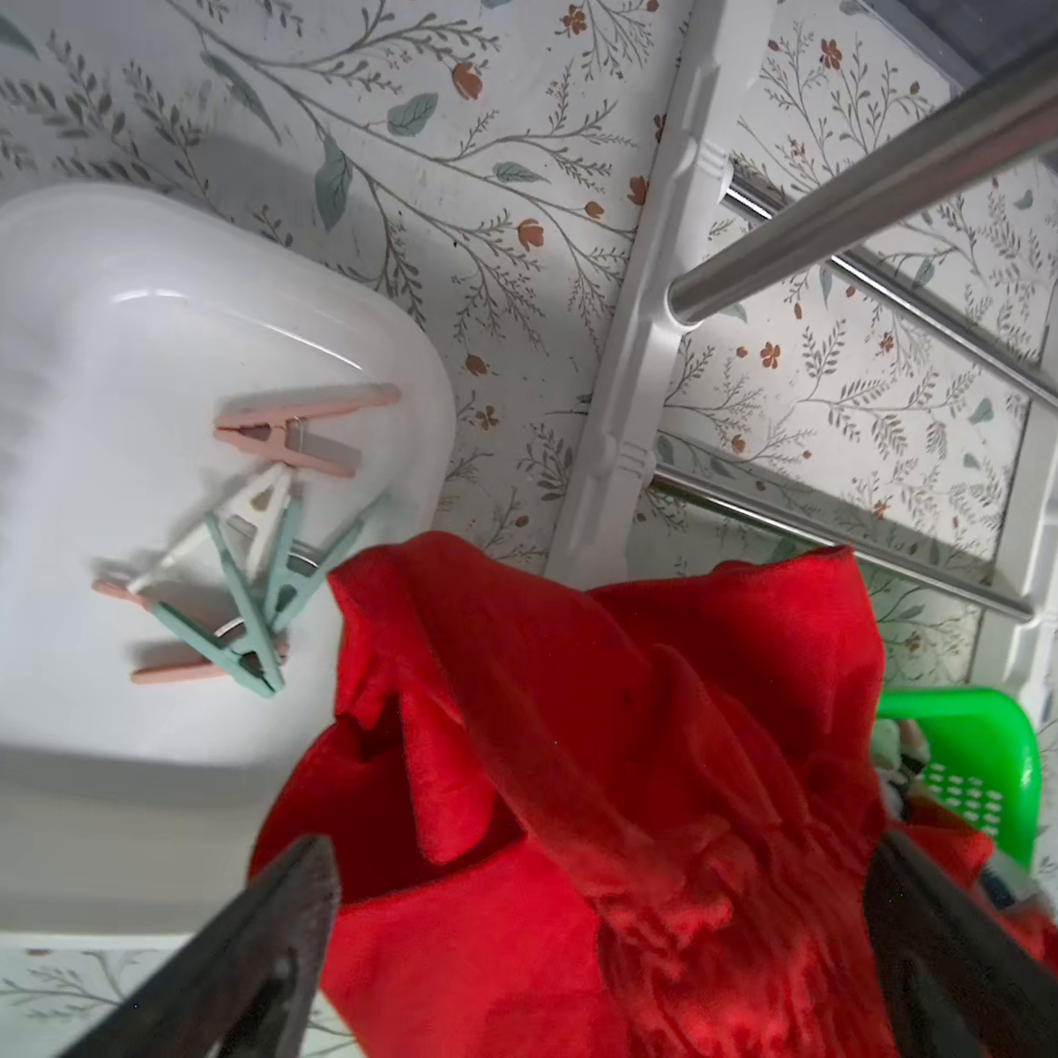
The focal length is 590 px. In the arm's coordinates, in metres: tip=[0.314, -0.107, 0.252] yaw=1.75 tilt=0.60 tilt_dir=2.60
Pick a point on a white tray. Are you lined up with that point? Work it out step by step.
White tray: at (7, 799)
Where the gripper would land, going straight down: (412, 622)
Error right in the image: about -0.158 m
Error up in the image: about -0.055 m
Image right, in the arm's axes = (cos(yaw), sin(yaw)) = (cos(1.75), sin(1.75)) = (-0.178, 0.984)
Image up, in the arm's axes = (-sin(yaw), cos(yaw)) = (-0.984, -0.178)
Move = error right * image right + error up * image up = -0.158 * (-0.178, 0.984) + (-0.055) * (-0.984, -0.178) = (0.082, -0.146) m
New position = tip + move = (0.314, -0.107) + (0.082, -0.146) = (0.396, -0.253) m
Distance to move = sqrt(0.082^2 + (-0.146)^2) = 0.167 m
Lined up (within 0.02 m)? 0.167 >= 0.02, so no
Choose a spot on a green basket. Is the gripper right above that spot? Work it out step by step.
Green basket: at (982, 777)
Where the gripper would land, going straight down: (412, 622)
Error right in the image: about 0.347 m
Error up in the image: about -0.110 m
Image right, in the arm's axes = (cos(yaw), sin(yaw)) = (cos(1.75), sin(1.75)) = (-0.178, 0.984)
Image up, in the arm's axes = (-sin(yaw), cos(yaw)) = (-0.984, -0.178)
Move = error right * image right + error up * image up = 0.347 * (-0.178, 0.984) + (-0.110) * (-0.984, -0.178) = (0.046, 0.361) m
New position = tip + move = (0.314, -0.107) + (0.046, 0.361) = (0.360, 0.254) m
Distance to move = sqrt(0.046^2 + 0.361^2) = 0.364 m
Lined up (within 0.02 m)? 0.364 >= 0.02, so no
